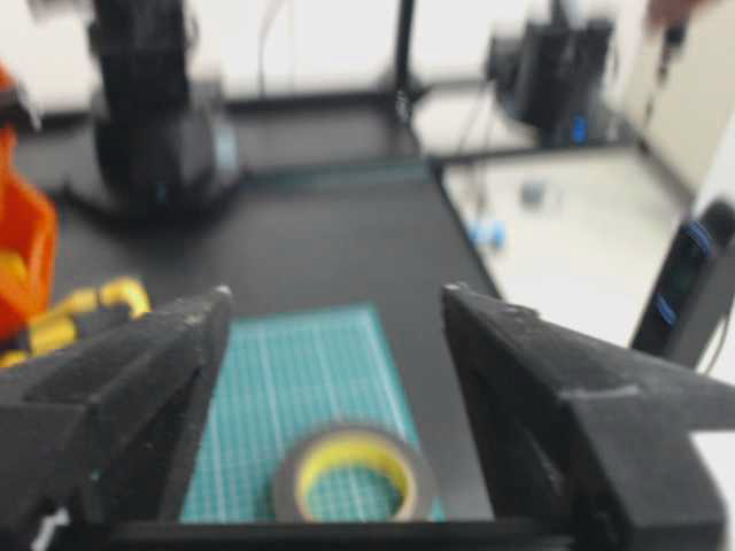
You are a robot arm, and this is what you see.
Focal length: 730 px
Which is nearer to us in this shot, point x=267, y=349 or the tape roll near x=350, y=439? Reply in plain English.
Going with the tape roll near x=350, y=439.
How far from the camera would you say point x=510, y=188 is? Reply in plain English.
Approximately 2.102 m.
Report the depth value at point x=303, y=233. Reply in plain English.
Around 0.762 m.
